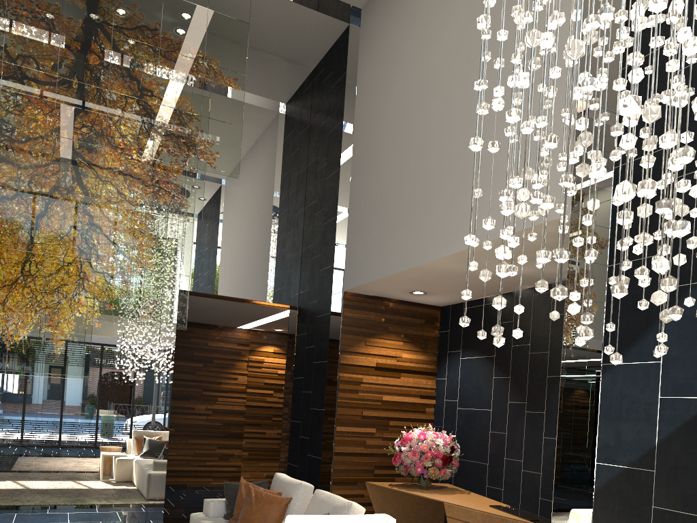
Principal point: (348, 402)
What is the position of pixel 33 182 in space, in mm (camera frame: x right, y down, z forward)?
(-2962, -2062, 5509)

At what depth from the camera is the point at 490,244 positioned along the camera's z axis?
7.12 feet

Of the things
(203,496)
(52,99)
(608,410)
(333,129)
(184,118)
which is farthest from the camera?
(203,496)

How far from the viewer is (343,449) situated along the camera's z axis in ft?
21.3

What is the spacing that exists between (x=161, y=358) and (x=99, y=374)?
2.34ft

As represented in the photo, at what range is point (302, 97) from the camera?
25.1ft

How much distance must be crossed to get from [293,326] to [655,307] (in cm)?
532

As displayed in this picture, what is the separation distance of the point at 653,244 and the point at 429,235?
7.23 ft

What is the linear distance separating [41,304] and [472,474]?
463 cm

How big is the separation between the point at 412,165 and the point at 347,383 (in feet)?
7.69

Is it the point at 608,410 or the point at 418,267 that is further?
the point at 418,267

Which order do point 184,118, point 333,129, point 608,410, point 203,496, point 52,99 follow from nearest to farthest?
1. point 608,410
2. point 52,99
3. point 184,118
4. point 333,129
5. point 203,496

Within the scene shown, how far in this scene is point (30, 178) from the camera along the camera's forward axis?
550cm

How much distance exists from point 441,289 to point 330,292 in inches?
54.2

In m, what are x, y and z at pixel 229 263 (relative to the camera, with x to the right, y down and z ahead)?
(-1.47, -1.72, 7.28)

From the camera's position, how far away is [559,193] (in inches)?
145

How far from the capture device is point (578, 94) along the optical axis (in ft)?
4.97

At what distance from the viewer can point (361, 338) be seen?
657 centimetres

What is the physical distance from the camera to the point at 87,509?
6.62m

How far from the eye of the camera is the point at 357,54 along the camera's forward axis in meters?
6.54

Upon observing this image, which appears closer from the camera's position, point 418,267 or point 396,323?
point 418,267

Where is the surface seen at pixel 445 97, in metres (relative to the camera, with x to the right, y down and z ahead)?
(0.81, -2.55, 4.91)
